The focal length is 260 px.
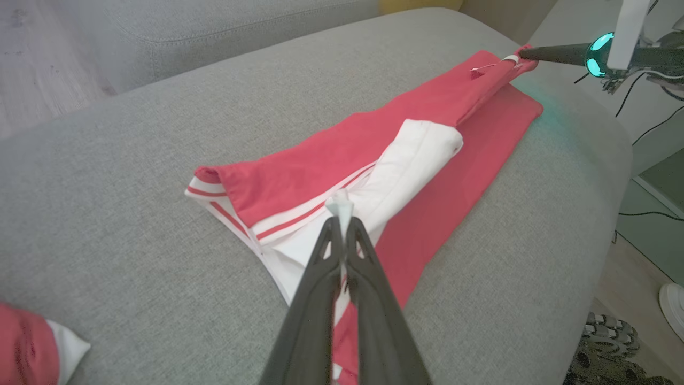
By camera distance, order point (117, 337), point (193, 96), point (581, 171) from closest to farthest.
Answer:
point (117, 337) < point (193, 96) < point (581, 171)

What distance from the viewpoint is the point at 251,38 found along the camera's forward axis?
1.438 feet

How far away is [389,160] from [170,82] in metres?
0.278

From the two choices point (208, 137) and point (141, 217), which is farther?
point (208, 137)

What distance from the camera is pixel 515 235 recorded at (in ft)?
0.825

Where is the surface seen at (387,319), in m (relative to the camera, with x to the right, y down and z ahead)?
(0.011, 0.028, 0.062)

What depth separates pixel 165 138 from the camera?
22.9cm

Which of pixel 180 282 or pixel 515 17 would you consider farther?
pixel 515 17

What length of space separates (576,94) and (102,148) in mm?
669

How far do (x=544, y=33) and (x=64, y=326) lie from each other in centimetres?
130.4

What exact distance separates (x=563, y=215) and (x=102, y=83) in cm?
111.9

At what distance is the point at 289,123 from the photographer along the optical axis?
25.9 centimetres

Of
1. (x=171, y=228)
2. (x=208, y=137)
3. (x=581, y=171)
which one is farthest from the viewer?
(x=581, y=171)

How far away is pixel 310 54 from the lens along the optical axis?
0.342m

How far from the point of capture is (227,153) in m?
0.228

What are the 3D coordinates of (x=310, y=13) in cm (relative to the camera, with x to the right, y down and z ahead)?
(-6.2, -36.7, 49.4)

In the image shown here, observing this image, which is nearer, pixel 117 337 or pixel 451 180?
pixel 117 337

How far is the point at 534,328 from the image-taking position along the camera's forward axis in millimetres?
217

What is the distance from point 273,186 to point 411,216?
115 mm

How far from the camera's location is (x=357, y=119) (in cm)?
26.3

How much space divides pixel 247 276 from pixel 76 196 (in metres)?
0.146

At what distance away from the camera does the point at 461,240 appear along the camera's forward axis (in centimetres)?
23.2

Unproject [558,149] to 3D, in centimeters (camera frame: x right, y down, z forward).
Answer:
(28.9, -7.3, 34.0)
